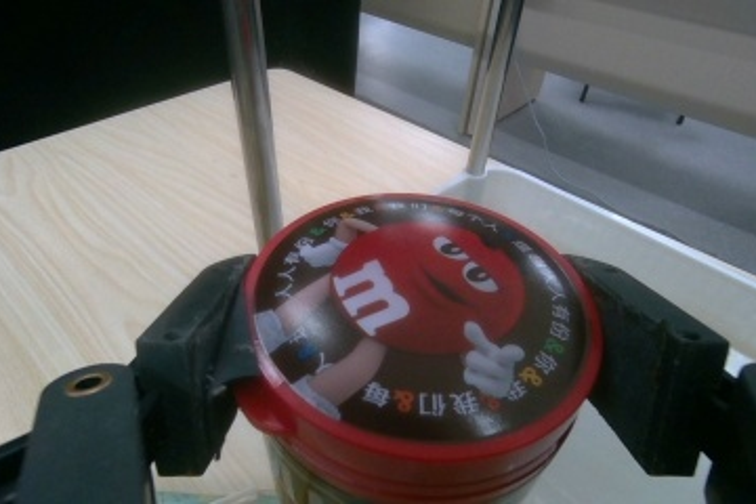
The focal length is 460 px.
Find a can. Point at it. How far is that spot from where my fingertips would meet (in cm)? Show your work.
Where the fingertips would meet: pixel (400, 278), depth ≈ 11.2 cm
Can: pixel (423, 316), depth ≈ 7.7 cm
Ahead = object depth - fingertip depth = 7.7 - 11.2 = -3.5 cm
Right of the fingertips ≈ 0.1 cm
Down from the fingertips ≈ 0.4 cm
Distance = √(ahead² + right² + down²) = √((-3.5)² + 0.1² + 0.4²) = 3.5 cm
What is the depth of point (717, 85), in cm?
130.4
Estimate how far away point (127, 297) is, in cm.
30.7
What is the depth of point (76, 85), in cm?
66.3
